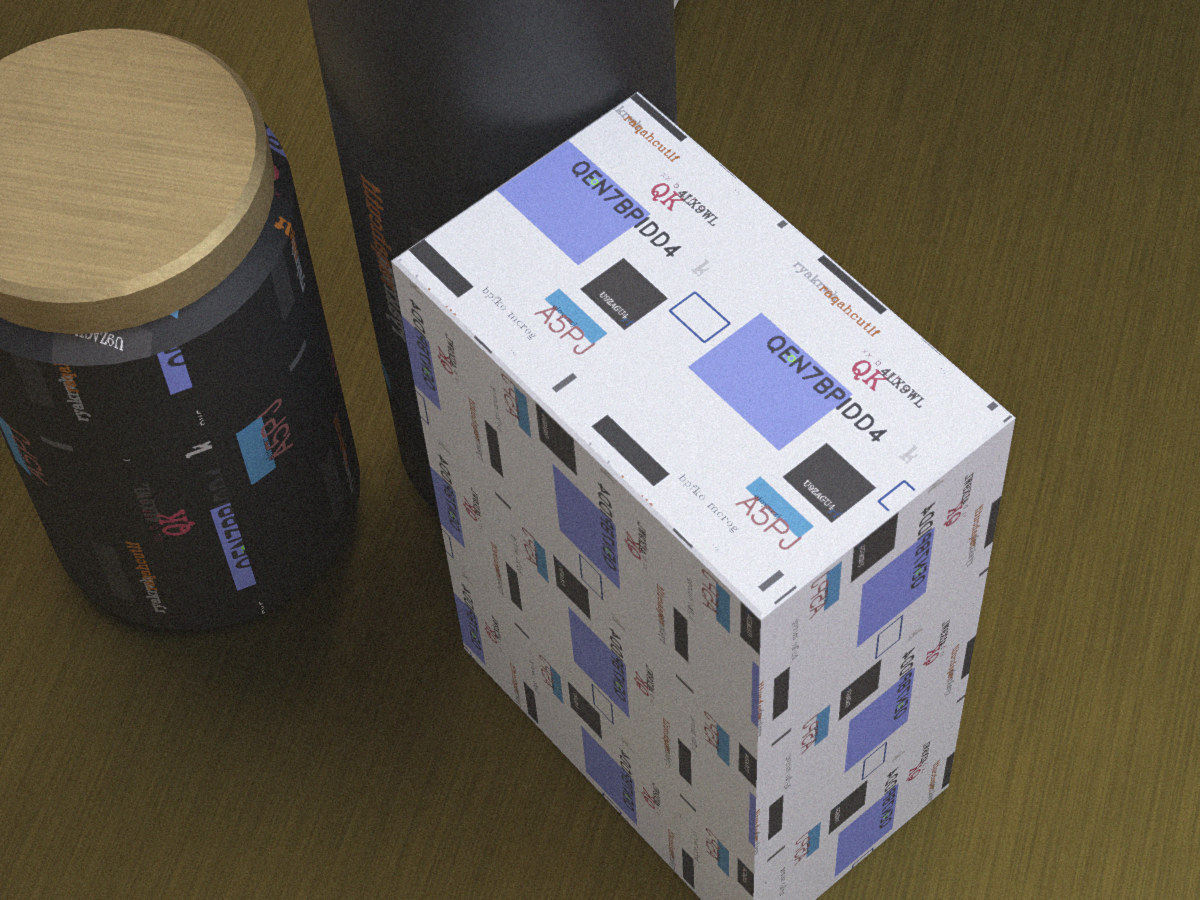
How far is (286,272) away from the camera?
1.771ft

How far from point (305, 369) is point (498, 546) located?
0.218 feet

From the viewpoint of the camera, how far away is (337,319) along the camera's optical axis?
0.675 m

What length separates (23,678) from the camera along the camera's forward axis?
0.620m

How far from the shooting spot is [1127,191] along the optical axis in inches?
27.05

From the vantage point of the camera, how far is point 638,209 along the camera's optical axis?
48.5 cm

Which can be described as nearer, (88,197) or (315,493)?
(88,197)

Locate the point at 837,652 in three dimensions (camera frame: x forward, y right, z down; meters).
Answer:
(0.475, 0.046, 0.039)

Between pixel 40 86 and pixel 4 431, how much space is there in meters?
0.083

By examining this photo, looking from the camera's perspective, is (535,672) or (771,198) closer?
(535,672)

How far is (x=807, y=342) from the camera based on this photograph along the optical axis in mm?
467

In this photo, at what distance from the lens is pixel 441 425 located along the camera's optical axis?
0.520 metres

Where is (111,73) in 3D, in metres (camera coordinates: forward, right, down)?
(0.537, -0.106, -0.082)

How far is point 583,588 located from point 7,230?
0.141 metres

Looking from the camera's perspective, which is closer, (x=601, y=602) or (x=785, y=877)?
(x=601, y=602)

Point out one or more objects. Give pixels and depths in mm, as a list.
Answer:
- box (703, 504): 448 mm

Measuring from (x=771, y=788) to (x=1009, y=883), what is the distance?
104 mm

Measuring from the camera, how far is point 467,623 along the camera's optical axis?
601 millimetres
